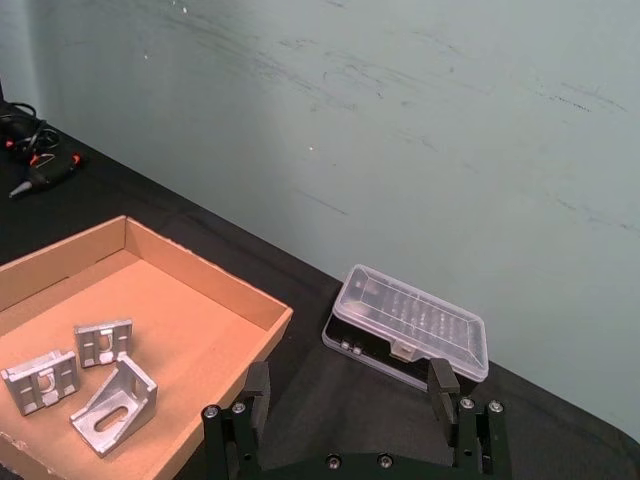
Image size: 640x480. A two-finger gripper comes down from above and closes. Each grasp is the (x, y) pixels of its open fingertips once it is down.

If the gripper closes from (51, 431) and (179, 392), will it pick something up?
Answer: Yes

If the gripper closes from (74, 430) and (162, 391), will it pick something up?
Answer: Yes

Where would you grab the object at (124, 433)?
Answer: [[67, 440], [165, 378]]

